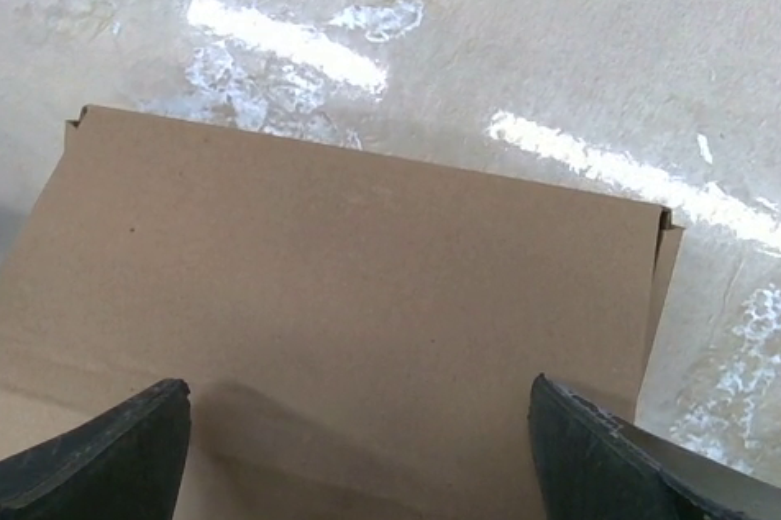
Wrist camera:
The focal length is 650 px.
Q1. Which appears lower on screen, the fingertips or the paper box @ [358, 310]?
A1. the fingertips

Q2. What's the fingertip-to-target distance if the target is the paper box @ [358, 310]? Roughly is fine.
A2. 2 cm

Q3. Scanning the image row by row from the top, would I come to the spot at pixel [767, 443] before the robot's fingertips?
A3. no

